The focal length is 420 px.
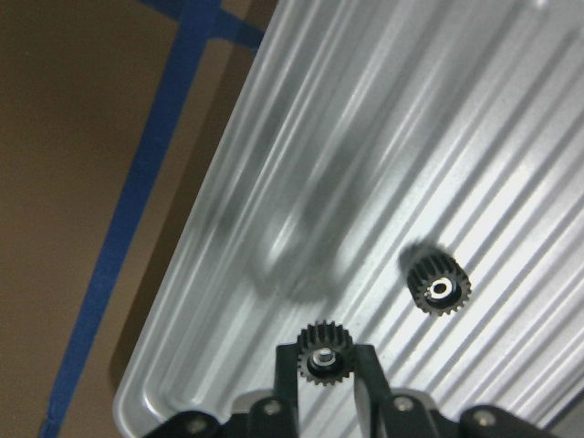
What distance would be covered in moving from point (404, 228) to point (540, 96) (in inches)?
2.47

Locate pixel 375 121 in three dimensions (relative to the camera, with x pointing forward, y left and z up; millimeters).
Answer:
(144, -28, 33)

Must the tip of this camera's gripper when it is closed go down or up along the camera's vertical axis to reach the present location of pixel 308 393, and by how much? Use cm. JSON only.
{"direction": "down", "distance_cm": 2.1}

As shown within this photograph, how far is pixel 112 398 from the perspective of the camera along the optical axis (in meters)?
0.198

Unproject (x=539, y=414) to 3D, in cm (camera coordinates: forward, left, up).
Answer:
(19.4, -11.3, -9.0)

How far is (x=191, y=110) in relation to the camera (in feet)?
0.478

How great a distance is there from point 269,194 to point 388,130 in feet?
0.156

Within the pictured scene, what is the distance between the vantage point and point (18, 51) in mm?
140

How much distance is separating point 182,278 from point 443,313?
0.334ft

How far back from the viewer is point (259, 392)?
13.1 cm

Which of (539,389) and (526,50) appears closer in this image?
(526,50)

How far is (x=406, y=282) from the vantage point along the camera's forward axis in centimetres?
16.8

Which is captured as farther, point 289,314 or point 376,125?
point 289,314

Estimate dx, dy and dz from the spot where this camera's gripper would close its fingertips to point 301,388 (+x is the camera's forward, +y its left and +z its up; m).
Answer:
(0.030, 0.008, -0.018)

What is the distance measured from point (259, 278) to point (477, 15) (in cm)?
11.8

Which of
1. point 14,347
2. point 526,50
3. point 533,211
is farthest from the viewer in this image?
point 14,347

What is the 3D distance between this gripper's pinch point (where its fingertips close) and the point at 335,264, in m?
0.041

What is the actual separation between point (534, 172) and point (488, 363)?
8.6 centimetres

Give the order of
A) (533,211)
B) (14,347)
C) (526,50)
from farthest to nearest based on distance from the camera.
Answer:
(14,347)
(533,211)
(526,50)

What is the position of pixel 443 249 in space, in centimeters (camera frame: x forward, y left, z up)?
(16.2, -5.7, -1.2)

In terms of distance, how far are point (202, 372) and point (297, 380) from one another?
0.241ft

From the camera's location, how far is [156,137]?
150mm

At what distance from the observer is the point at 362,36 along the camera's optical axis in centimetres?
13.4

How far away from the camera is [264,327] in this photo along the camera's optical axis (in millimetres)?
178

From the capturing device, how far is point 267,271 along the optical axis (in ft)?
0.549

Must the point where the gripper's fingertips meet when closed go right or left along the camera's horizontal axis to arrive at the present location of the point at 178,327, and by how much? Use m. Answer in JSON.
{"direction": "left", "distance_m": 0.060}

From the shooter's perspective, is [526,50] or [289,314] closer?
[526,50]
